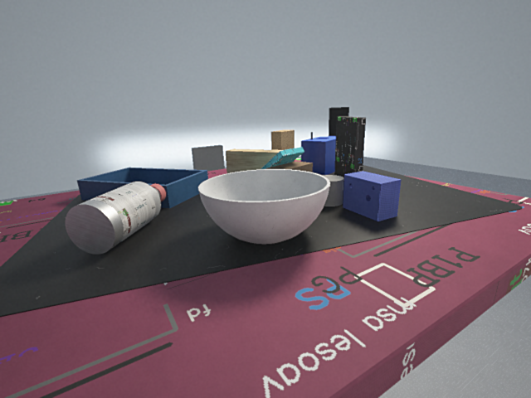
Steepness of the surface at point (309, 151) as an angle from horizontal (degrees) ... 90
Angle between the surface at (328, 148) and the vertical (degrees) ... 0
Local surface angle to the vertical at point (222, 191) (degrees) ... 19
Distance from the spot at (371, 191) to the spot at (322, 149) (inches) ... 10
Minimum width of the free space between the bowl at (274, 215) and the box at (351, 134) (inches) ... 5
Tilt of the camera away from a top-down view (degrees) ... 73
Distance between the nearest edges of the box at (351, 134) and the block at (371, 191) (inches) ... 2
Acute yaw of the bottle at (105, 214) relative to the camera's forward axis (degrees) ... 9
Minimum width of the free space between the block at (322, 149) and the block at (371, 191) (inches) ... 8
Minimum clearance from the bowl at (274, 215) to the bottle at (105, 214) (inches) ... 3
